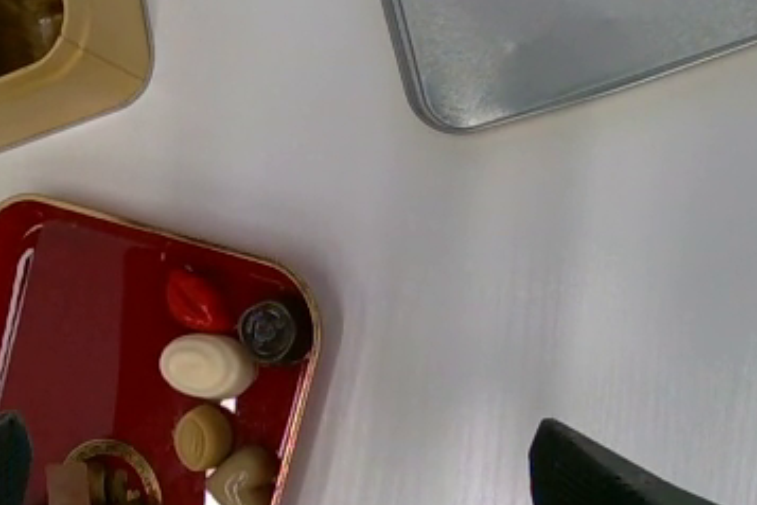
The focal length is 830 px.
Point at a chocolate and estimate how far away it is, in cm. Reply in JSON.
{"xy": [242, 480], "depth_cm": 32.2}
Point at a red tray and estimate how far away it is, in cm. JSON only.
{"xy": [64, 321], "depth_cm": 36.6}
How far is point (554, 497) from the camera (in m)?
0.136
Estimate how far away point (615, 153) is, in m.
0.284
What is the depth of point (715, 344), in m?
0.272
